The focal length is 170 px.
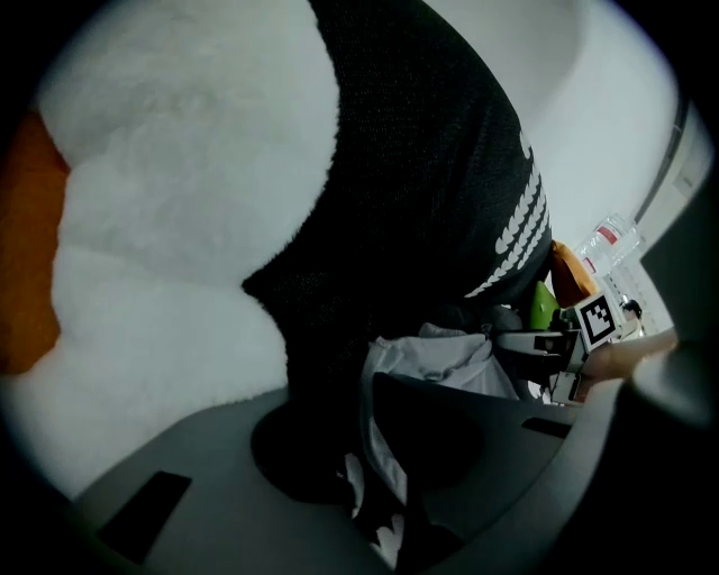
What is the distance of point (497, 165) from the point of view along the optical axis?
12.1 cm

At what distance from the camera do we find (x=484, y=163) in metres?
0.12

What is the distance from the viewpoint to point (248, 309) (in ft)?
0.21

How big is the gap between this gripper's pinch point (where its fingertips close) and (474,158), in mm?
194

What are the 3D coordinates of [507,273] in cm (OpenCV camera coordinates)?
(29.4, -2.9, 27.3)

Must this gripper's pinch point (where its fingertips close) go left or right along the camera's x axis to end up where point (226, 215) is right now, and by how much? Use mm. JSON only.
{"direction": "left", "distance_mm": 51}

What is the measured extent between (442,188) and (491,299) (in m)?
0.35

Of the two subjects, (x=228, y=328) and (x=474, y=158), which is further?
(x=474, y=158)

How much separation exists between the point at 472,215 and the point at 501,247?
0.11 metres

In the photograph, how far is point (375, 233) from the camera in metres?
0.13

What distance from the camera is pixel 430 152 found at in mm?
101

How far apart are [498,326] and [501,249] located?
0.677 ft

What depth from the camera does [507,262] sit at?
245 mm

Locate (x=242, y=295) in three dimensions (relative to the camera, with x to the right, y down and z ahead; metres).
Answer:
(-0.049, 0.003, 0.063)

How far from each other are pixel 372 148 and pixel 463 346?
209mm

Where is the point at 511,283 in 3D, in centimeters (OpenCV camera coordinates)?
(35.8, -1.1, 32.0)

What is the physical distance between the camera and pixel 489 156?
0.372 feet

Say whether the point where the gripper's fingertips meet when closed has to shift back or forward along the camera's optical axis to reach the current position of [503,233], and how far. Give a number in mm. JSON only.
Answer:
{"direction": "forward", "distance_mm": 82}

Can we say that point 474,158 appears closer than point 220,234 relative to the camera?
No

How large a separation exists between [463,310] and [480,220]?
0.17 meters

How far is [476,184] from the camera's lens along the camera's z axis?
13.1 centimetres

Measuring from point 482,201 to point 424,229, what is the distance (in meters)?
0.08

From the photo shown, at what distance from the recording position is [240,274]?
6.1 centimetres

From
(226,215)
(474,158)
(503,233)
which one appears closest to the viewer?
(226,215)

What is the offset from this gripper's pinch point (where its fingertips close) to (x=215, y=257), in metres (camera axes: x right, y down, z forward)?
(-0.057, -0.064, -0.062)

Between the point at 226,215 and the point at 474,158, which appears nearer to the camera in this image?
the point at 226,215

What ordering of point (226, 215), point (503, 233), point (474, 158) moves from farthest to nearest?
point (503, 233), point (474, 158), point (226, 215)
